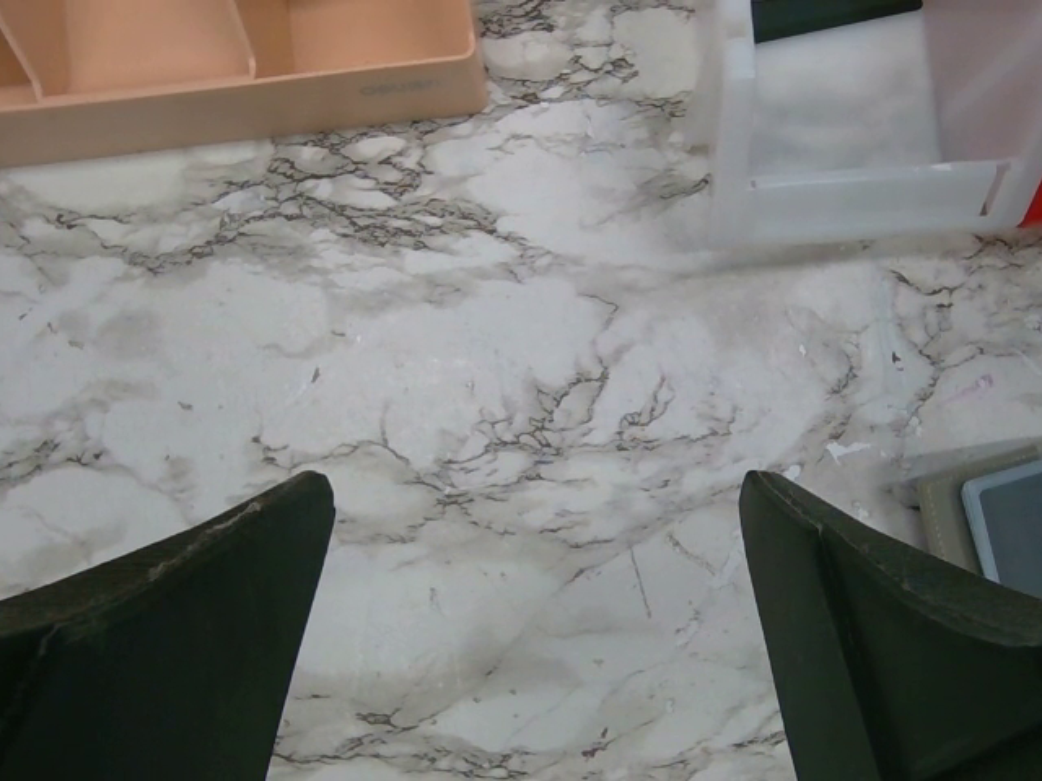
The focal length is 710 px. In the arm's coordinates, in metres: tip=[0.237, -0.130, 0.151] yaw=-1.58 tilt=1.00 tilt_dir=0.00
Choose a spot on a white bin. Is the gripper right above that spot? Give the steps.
White bin: at (938, 170)
Going straight down, the gripper lands at: (553, 488)
Error right in the image ≈ 0.139 m
Error up in the image ≈ 0.113 m
Image right, in the arm's axes = (cos(yaw), sin(yaw)) = (cos(-1.58), sin(-1.58)) = (-0.009, -1.000)
Image up, in the arm's axes = (-sin(yaw), cos(yaw)) = (1.000, -0.009)
Move = error right × image right + error up × image up = 0.139 × (-0.009, -1.000) + 0.113 × (1.000, -0.009) = (0.112, -0.140) m
Target = tip + move = (0.237, -0.130) + (0.112, -0.140) = (0.349, -0.270) m
Distance to move = √(0.112² + (-0.140)²) = 0.179 m
Lined up (within 0.02 m)? 0.179 ≥ 0.02, so no
